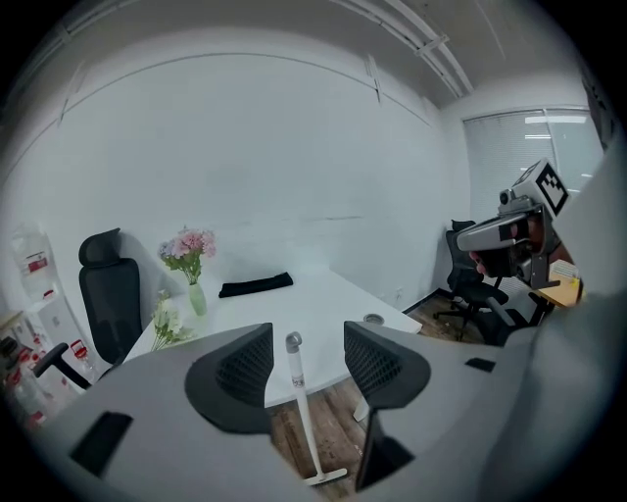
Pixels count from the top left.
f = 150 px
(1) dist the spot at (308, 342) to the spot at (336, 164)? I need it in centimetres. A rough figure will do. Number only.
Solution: 89
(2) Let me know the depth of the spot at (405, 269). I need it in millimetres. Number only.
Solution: 1249
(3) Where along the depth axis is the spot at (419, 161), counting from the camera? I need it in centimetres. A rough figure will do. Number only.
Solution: 107
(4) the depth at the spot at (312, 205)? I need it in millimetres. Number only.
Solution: 787
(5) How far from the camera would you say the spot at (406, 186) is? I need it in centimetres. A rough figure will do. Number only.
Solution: 105
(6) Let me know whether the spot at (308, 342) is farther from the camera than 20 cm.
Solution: Yes
